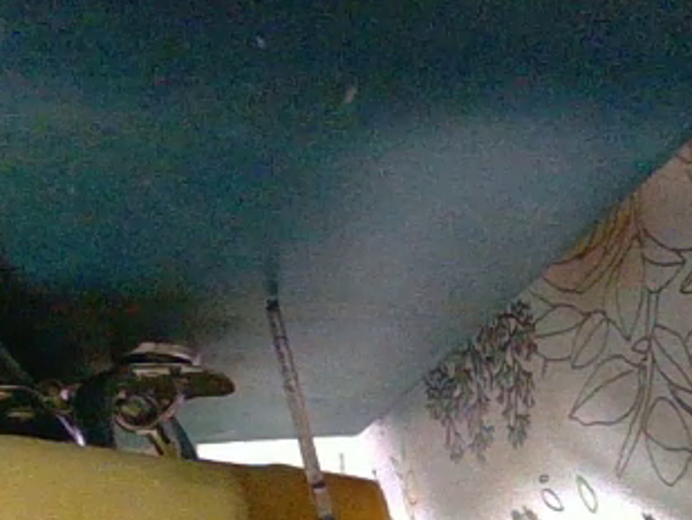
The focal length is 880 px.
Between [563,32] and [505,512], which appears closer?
[563,32]

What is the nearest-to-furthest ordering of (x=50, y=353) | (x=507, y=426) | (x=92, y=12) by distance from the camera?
1. (x=92, y=12)
2. (x=50, y=353)
3. (x=507, y=426)

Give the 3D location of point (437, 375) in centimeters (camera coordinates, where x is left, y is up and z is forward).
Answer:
(-1.8, -2.2, 16.9)

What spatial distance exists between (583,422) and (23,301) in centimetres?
7.4

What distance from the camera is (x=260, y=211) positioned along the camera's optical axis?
72 mm

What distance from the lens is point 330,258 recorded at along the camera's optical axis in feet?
0.27

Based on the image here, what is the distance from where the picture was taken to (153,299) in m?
0.09

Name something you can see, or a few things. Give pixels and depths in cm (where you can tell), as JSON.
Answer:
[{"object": "small bright metal fitting", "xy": [144, 386], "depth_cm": 10.8}, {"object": "blue tin box", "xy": [242, 36], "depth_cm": 5.6}, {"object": "key", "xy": [301, 418]}]

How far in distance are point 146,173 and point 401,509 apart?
143mm

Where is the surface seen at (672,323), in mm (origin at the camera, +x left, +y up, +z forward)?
(-37, -7, 99)

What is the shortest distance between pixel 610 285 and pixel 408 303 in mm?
30

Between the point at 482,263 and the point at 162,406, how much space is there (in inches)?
1.86

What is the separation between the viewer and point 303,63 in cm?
5.7

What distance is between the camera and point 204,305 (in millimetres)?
93

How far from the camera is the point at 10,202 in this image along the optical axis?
6.7cm

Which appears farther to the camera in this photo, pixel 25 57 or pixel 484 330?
pixel 484 330

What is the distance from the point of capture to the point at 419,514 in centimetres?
18.0

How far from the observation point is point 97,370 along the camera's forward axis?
0.359 ft
